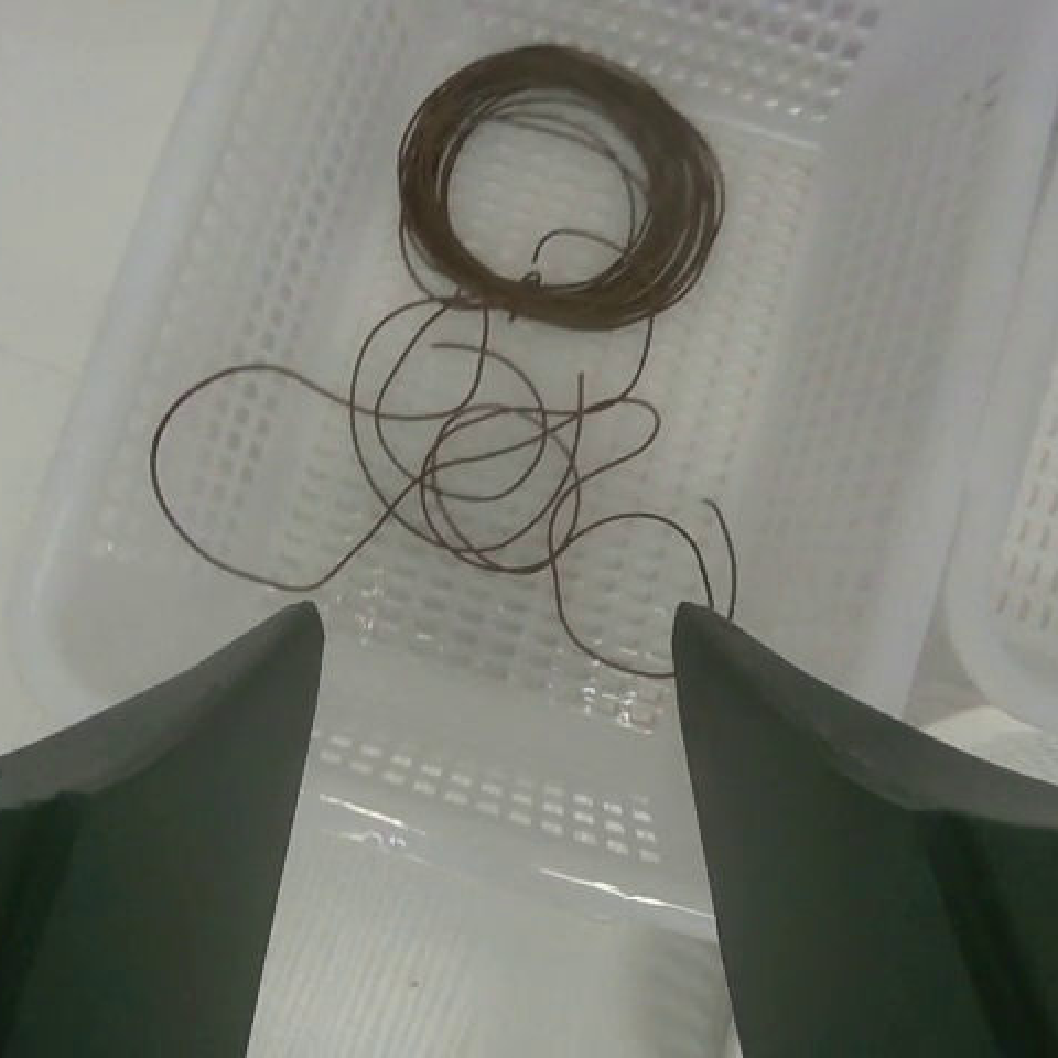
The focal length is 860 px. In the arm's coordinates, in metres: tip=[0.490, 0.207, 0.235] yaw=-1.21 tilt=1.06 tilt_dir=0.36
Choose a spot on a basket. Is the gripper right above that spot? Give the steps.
Basket: pixel (876, 131)
Going straight down, the gripper lands at: (493, 673)
Gap right in the picture ≈ 0.155 m
Gap up in the picture ≈ 0.215 m
Picture right, in the arm's axes = (cos(yaw), sin(yaw)) = (cos(-1.21), sin(-1.21)) = (0.353, -0.936)
Picture up, in the arm's axes = (-sin(yaw), cos(yaw)) = (0.936, 0.353)
Move = gap right * picture right + gap up * picture up = 0.155 * (0.353, -0.936) + 0.215 * (0.936, 0.353) = (0.256, -0.069) m
Target = tip + move = (0.490, 0.207) + (0.256, -0.069) = (0.746, 0.138) m
Length of the move = sqrt(0.256^2 + (-0.069)^2) = 0.265 m
Lined up (within 0.02 m)? 0.265 >= 0.02, so no
